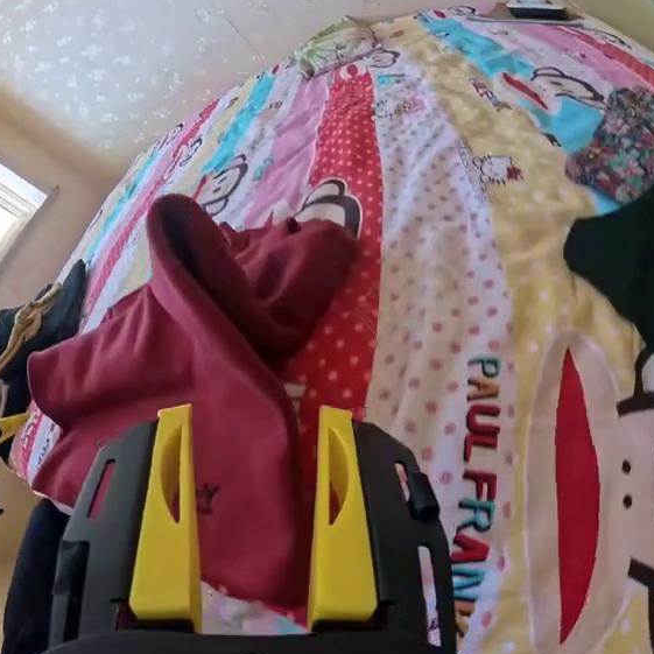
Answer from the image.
Question: The spot at (440, 468): more than 40 cm from the lens or not?
Answer: No.

Question: Along the viewing direction, how far away is the spot at (539, 444) (cm)?
Answer: 19.0 cm.

Question: The spot at (358, 331) and the spot at (71, 239): which one is nearer to the camera?
Answer: The spot at (358, 331).

Question: depth of the spot at (142, 567)
[cm]
Answer: 4.8 cm.

Question: Depth estimate for the spot at (470, 591), please. [cm]
Answer: 14.5 cm.

Question: I need the actual distance from the spot at (470, 591) to the spot at (71, 239), not the on-screen one. [cm]
Answer: 243.1 cm.

